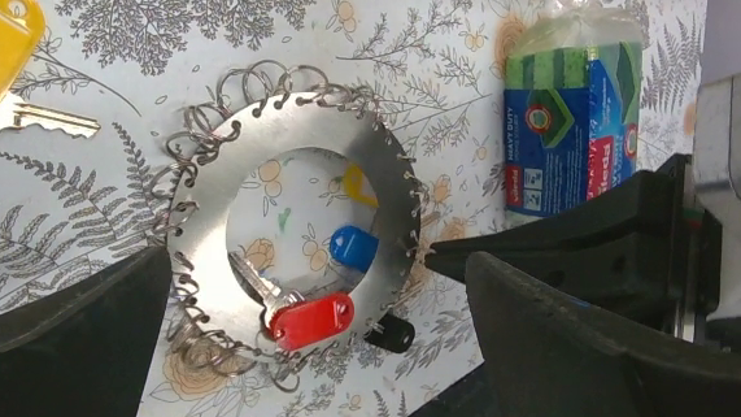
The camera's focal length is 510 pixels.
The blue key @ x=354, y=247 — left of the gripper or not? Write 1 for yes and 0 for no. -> 0
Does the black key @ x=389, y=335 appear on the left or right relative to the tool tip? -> right
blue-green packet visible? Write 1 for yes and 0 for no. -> 1
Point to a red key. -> x=312, y=318
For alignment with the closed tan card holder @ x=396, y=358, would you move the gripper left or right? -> not in the image
